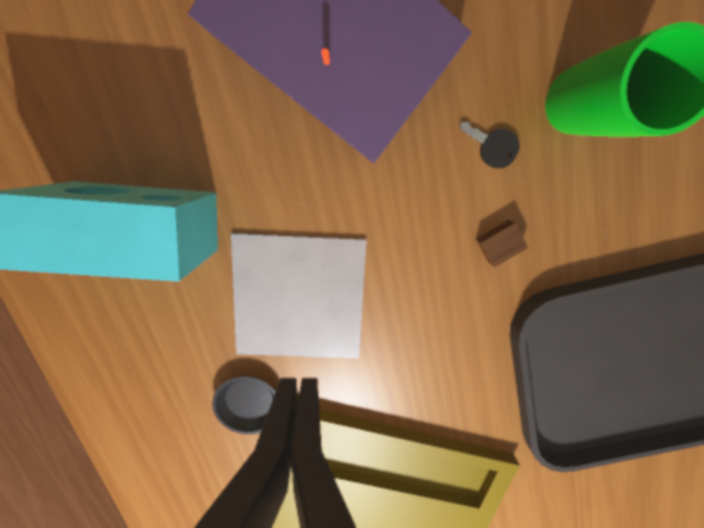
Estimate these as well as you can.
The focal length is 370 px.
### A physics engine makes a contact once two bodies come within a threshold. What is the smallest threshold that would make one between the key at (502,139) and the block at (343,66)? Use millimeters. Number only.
35

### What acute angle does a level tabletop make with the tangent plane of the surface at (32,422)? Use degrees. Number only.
90

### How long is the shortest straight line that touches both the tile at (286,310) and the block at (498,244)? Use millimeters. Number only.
87

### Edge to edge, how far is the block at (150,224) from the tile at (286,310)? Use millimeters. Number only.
11

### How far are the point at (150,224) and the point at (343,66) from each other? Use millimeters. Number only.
149

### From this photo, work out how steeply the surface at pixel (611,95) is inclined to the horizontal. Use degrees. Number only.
90

